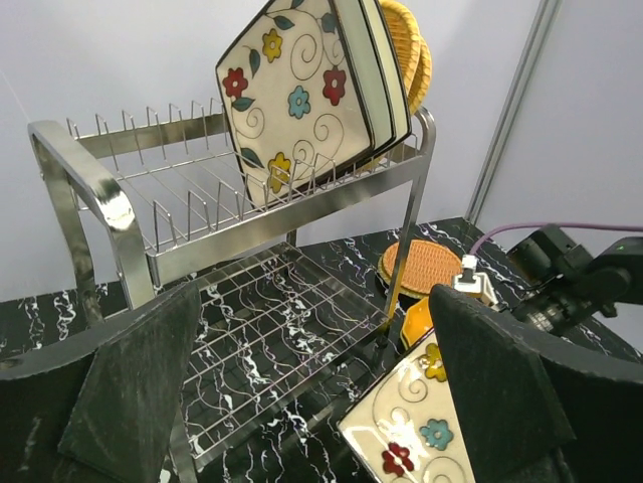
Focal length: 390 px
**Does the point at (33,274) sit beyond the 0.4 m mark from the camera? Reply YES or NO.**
YES

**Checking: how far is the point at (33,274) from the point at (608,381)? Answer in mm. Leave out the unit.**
859

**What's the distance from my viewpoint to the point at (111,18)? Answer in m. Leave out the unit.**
0.540

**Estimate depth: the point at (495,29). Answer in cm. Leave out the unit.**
82.1

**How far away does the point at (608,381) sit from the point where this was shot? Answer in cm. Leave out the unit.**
6.0

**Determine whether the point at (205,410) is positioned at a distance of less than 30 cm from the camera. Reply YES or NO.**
NO

